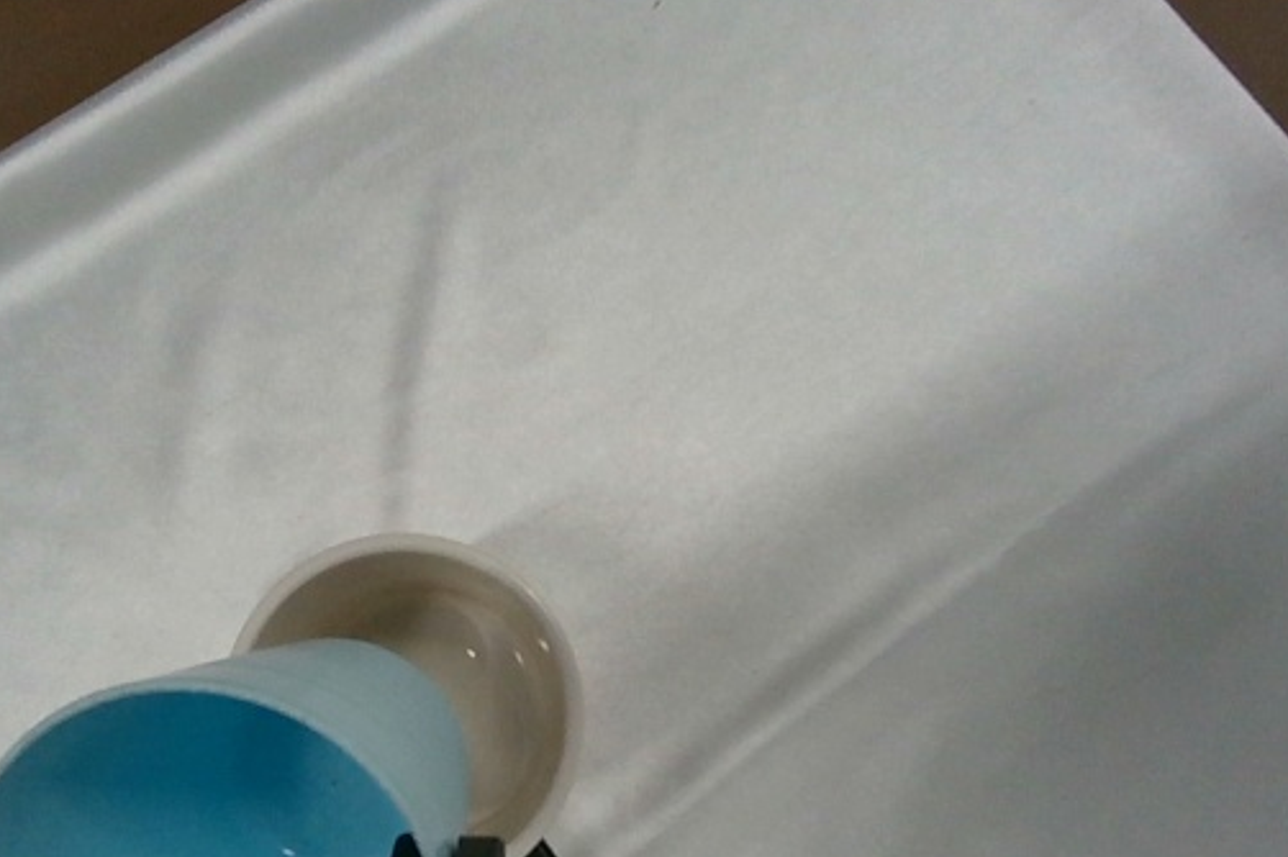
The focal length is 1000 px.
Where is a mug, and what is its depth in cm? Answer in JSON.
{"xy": [483, 653], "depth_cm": 34.2}
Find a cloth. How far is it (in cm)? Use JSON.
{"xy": [835, 306], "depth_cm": 36.7}
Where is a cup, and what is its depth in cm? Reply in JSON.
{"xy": [170, 830], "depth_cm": 19.5}
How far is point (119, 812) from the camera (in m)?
0.184
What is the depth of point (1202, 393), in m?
0.362
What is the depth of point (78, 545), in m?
0.351
